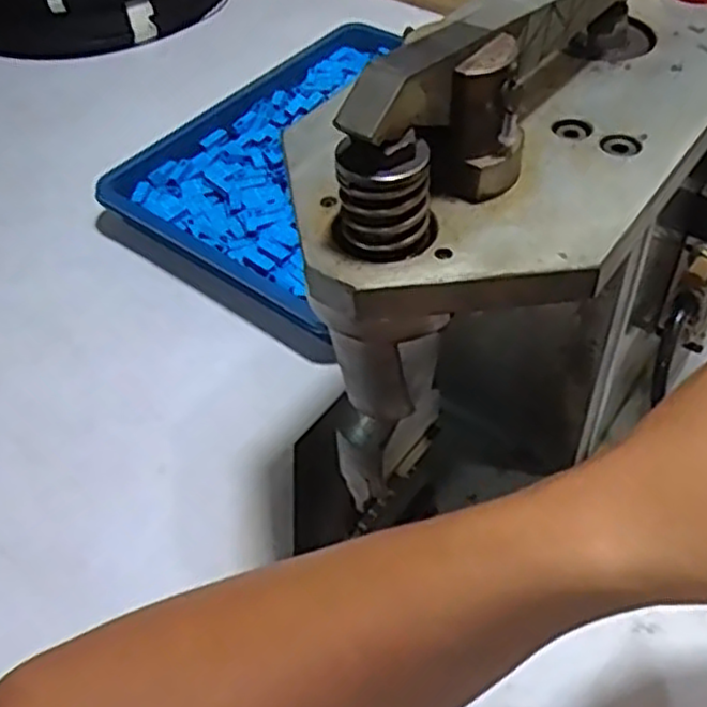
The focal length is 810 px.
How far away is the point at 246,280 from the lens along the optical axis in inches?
21.77

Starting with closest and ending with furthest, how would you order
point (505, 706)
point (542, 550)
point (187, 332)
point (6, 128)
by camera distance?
point (542, 550), point (505, 706), point (187, 332), point (6, 128)

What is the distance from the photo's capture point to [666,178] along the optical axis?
0.932ft

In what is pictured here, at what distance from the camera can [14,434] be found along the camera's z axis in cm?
49.1

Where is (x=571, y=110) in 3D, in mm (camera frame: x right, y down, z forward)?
(87, -97, 315)

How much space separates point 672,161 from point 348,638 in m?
0.198

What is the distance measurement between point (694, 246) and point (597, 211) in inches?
6.00

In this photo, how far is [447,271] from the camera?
0.838 feet

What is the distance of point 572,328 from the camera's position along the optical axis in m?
0.370

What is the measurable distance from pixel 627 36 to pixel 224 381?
30.4 centimetres

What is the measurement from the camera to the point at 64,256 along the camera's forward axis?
598mm

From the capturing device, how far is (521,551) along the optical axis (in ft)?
0.765

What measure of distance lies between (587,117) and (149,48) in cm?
59.6

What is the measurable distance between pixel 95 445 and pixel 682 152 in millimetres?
362

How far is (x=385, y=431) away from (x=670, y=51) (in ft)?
0.677

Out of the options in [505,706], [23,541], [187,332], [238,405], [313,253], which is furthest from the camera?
[187,332]

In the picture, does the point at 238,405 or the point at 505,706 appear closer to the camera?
the point at 505,706

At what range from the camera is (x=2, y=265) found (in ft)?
1.929

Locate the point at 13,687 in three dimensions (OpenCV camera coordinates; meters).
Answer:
(-0.119, 0.115, 0.299)

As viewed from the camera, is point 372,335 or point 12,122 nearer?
point 372,335

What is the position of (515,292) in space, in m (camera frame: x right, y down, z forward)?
(0.052, -0.020, 0.261)

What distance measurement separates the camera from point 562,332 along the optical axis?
374 millimetres

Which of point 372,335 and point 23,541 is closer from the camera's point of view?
point 372,335
